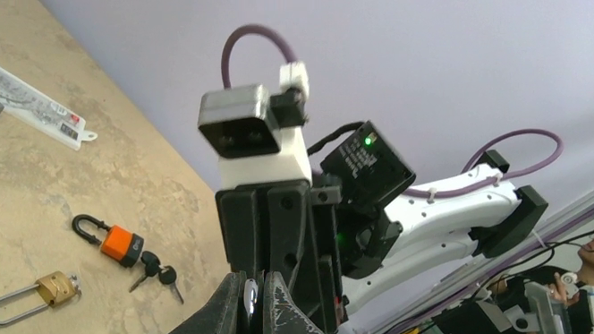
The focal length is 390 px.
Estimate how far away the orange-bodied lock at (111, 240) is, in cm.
44.1
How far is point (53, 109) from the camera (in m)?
0.54
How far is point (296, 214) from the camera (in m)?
0.22
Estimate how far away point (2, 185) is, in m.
0.40
